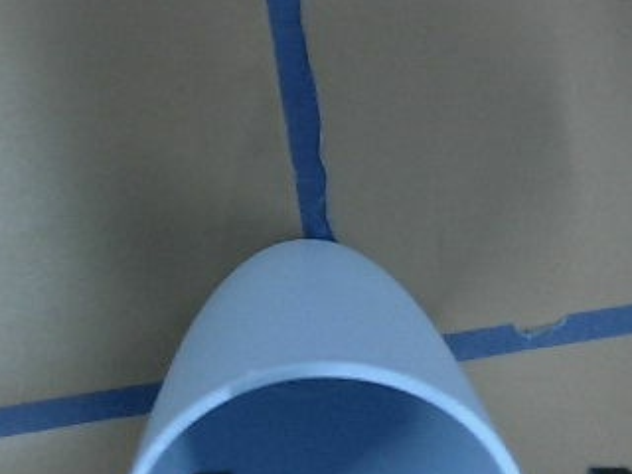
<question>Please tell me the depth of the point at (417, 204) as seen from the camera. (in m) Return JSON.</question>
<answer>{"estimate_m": 0.234}</answer>
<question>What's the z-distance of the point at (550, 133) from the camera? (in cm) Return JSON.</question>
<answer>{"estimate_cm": 22.8}</answer>
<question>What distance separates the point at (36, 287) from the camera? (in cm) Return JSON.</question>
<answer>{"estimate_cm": 23.8}</answer>
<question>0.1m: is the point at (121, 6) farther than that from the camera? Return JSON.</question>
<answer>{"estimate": true}</answer>
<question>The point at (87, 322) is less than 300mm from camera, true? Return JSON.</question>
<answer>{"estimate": true}</answer>
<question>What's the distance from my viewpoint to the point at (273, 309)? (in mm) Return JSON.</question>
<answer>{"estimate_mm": 187}</answer>
